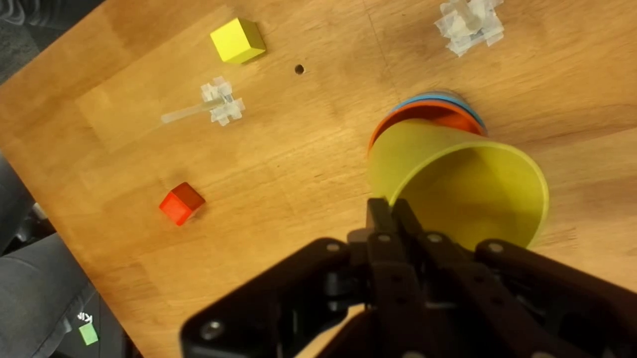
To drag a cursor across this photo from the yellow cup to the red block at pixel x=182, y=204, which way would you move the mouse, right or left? Left
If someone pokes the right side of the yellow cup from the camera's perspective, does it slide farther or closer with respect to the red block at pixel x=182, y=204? Closer
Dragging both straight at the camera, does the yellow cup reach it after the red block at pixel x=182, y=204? No
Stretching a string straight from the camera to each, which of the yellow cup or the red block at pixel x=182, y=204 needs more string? The red block
